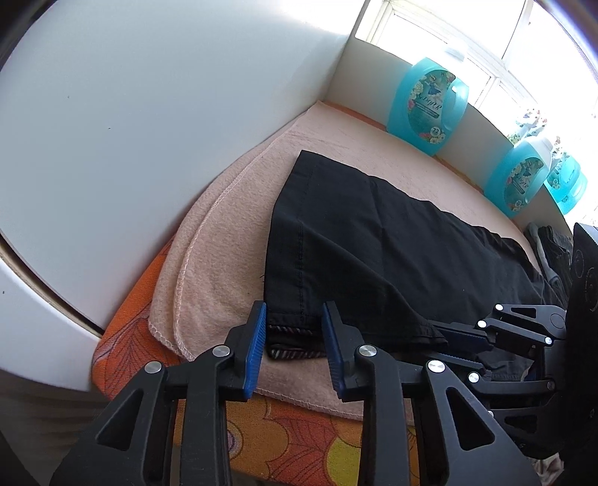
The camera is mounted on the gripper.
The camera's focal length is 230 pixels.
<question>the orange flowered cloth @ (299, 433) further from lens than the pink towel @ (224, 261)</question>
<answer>No</answer>
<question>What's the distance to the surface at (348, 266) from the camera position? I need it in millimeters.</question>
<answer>135 millimeters from the camera.</answer>
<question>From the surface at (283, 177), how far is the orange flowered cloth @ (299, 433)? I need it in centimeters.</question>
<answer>Approximately 19.4 centimeters.</answer>
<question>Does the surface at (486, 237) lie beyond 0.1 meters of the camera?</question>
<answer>Yes</answer>
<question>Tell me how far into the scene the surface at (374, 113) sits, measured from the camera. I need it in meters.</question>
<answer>0.469 meters.</answer>
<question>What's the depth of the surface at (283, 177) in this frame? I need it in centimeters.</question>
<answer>Close to 20.3 centimeters.</answer>
